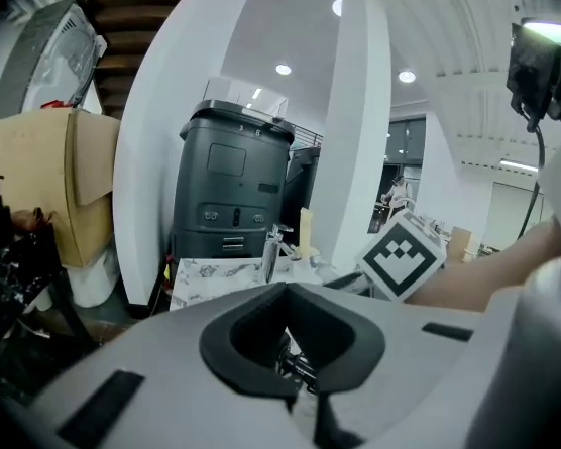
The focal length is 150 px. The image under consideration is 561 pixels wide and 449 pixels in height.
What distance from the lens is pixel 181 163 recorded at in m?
0.58

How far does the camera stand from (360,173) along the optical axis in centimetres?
53.2

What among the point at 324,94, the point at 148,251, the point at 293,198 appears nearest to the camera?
the point at 148,251

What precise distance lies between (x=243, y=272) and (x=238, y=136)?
0.55m

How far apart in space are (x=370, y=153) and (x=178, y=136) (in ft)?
3.81

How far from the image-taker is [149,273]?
62.1cm

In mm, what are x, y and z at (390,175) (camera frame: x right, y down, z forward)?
(4070, -1757, 4658)

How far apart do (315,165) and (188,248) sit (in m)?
0.88

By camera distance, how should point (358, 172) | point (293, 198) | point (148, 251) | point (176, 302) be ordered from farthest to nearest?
point (293, 198) > point (148, 251) > point (358, 172) > point (176, 302)

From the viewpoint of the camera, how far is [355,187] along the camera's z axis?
1.781 ft

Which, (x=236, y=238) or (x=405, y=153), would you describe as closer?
(x=236, y=238)

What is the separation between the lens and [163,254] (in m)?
0.90

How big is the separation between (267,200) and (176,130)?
0.75 m

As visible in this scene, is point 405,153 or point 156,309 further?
point 405,153

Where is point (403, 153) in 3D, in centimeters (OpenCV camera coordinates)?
(437.6, -244.0, 416.4)

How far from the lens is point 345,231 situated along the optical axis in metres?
0.59

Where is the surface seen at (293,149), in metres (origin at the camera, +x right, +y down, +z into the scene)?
(0.097, -0.585, 1.105)

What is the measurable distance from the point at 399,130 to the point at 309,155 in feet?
19.84

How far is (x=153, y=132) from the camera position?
45.8cm

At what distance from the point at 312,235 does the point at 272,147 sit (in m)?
0.47

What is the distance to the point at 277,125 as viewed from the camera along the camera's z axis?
60.0 cm

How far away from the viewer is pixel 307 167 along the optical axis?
990mm

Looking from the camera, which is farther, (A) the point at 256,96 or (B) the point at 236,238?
(A) the point at 256,96
